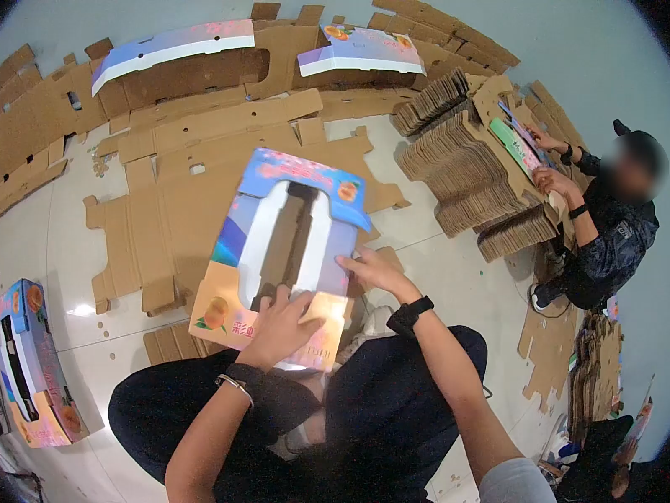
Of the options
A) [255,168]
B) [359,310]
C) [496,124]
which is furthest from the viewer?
[496,124]

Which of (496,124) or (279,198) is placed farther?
(496,124)

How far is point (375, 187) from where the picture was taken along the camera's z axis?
686 millimetres

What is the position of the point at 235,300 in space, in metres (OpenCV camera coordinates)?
(-0.157, 0.078, 0.381)

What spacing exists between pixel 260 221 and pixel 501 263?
81.8 centimetres

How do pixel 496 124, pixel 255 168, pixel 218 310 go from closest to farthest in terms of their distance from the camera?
1. pixel 218 310
2. pixel 255 168
3. pixel 496 124

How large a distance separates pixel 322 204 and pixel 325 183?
4.9 cm

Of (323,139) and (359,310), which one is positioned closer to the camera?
(359,310)

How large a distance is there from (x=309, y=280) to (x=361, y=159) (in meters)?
0.429

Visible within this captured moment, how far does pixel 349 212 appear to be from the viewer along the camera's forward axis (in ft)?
1.632

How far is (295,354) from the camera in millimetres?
393

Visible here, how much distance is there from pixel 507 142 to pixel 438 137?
0.270m

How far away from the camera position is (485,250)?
2.478 ft

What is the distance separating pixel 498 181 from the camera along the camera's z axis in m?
0.563

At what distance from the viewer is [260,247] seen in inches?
17.23

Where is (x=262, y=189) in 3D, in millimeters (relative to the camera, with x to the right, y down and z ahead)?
(-140, -120, 470)

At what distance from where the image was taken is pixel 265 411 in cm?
36.9

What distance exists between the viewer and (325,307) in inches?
16.36

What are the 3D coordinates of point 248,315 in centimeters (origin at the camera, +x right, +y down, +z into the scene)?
(-13.8, 10.3, 38.5)

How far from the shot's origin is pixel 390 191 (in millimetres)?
694

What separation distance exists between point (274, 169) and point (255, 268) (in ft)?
0.679

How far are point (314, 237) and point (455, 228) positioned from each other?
46.3 cm
